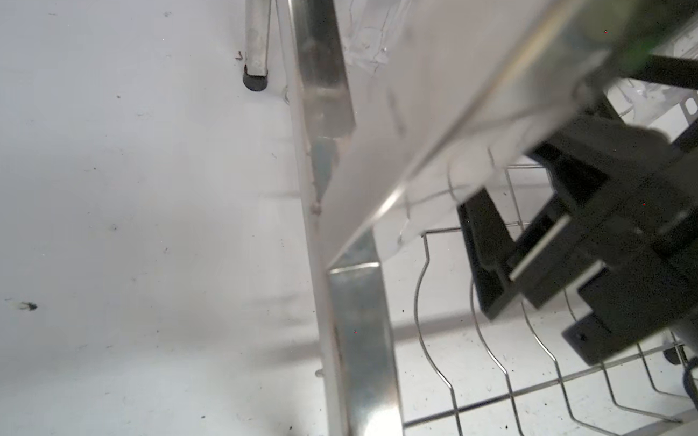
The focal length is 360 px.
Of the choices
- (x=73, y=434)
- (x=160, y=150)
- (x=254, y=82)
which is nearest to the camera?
(x=73, y=434)

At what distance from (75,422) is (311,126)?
0.182 meters

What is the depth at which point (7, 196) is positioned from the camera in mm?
191

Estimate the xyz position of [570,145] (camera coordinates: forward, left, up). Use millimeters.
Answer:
(89, -54, 16)

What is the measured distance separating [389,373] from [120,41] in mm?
264

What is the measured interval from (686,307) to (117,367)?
224 millimetres

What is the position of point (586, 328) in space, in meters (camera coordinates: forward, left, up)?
(0.111, -0.076, -0.033)

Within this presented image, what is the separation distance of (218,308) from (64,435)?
0.083 m

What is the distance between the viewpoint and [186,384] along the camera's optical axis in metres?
0.183

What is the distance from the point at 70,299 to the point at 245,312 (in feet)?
0.274

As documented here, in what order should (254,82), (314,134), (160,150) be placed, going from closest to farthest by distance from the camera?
(314,134)
(160,150)
(254,82)

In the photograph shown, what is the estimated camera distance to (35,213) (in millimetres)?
192

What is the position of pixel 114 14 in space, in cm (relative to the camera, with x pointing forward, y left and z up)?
(24.5, 14.9, 12.0)

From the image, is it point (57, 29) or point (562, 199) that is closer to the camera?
point (562, 199)

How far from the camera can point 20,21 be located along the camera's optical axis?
0.742 feet

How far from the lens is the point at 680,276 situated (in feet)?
0.289

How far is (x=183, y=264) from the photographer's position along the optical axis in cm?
20.3

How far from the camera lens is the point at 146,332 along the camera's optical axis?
18.7 cm

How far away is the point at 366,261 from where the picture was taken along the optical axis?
0.068 metres

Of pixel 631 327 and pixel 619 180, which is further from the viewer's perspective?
pixel 631 327

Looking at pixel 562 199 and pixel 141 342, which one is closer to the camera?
pixel 562 199

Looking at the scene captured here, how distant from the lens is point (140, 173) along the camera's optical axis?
8.44 inches

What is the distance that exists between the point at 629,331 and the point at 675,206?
0.043 metres
